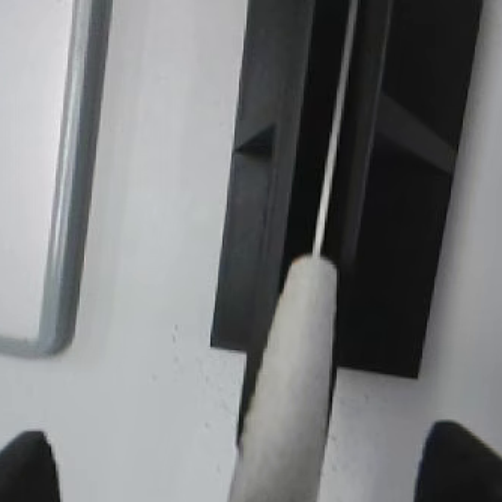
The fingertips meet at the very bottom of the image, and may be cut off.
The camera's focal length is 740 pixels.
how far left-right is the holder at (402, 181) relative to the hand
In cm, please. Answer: 5.9 centimeters right.
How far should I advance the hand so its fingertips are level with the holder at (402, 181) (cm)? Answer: Something like 15.3 centimeters.
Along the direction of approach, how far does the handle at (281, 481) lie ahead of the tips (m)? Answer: About 0.010 meters, forward only.
